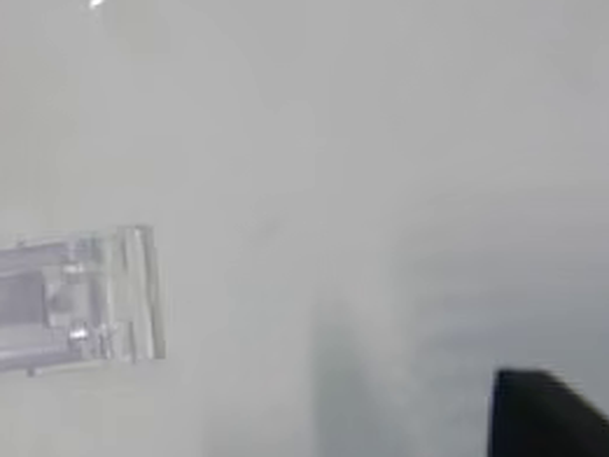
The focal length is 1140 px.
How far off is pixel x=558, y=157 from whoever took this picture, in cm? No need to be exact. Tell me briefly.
From the lens, pixel x=558, y=157 is about 34 centimeters away.
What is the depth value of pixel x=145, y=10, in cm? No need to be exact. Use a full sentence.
In this image, the depth of pixel x=145, y=10 is roughly 34 centimeters.
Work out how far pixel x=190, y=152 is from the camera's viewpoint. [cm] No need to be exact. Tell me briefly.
The image puts pixel x=190, y=152 at a depth of 33 centimeters.
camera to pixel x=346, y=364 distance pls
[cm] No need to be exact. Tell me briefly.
The image puts pixel x=346, y=364 at a depth of 32 centimeters.
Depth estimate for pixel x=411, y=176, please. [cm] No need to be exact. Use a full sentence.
The estimated depth of pixel x=411, y=176 from the camera is 33 centimeters.
